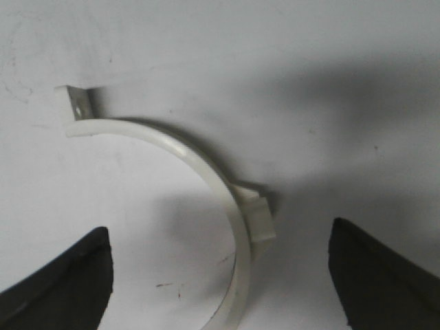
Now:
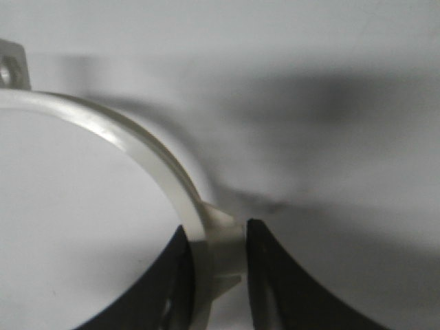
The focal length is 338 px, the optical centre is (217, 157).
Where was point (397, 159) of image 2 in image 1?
out of view
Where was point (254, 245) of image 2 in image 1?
on the gripper
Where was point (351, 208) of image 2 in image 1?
out of view
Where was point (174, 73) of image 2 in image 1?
out of view
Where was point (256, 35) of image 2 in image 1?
out of view
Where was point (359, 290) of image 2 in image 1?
out of view
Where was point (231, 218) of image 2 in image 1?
moved
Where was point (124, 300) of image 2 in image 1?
on the gripper
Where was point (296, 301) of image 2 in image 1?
on the gripper
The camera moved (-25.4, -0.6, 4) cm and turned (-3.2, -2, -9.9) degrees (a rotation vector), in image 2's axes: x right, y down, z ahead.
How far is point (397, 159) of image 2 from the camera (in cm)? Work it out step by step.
In image 1: out of view, so can't triangulate
Depth by eye ~ 13.3 cm
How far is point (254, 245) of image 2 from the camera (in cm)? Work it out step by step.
In image 1: it moves with the camera, so can't triangulate
Depth by eye ~ 9.6 cm
